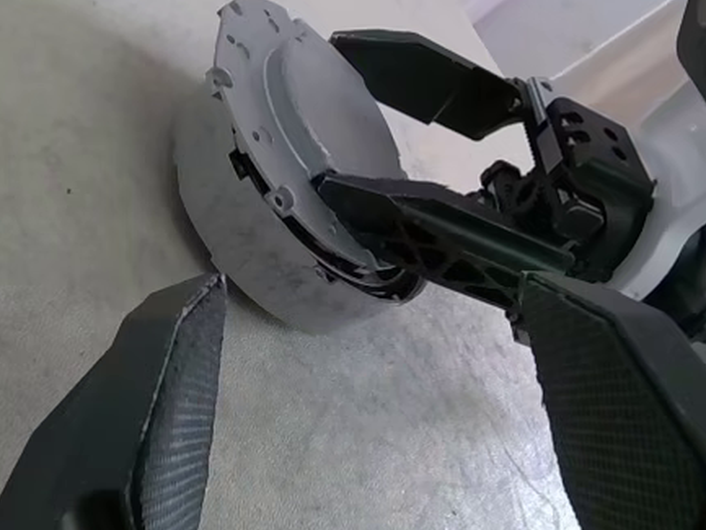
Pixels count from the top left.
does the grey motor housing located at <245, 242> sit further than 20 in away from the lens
no
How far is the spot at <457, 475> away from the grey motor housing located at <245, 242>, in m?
The spot at <457, 475> and the grey motor housing located at <245, 242> sit about 0.107 m from each other.
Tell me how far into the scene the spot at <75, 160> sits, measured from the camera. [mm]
The spot at <75, 160> appears at a camera distance of 157 mm.
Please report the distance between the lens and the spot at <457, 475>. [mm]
From the lens, the spot at <457, 475> is about 212 mm away.
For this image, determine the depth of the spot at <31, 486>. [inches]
Measured from the camera, the spot at <31, 486> is 2.3 in away.
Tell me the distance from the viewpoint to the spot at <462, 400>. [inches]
The distance from the camera to the spot at <462, 400> is 9.3 in.
